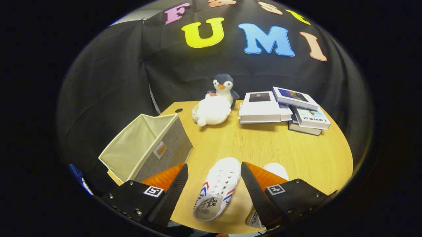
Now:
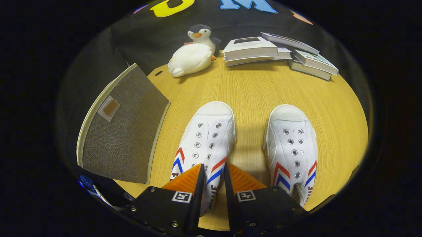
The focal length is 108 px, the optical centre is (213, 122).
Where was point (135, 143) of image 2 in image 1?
hidden
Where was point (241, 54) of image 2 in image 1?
[252, 118]
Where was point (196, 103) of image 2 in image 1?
[214, 152]
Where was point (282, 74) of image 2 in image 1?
[280, 134]
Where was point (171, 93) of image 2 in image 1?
[193, 138]
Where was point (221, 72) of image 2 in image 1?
[235, 129]
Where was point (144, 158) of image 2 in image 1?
hidden
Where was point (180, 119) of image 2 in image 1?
[201, 163]
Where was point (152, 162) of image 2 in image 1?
hidden
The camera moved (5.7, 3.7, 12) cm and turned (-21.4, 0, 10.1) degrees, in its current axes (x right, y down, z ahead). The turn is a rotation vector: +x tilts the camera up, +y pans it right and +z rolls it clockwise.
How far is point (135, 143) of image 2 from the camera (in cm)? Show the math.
Match in image 1: hidden, so can't triangulate
Depth ~ 17.6 cm
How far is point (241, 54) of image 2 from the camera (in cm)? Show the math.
Match in image 1: (252, 118)
Lens distortion: too large to triangulate
Depth ~ 24.5 cm
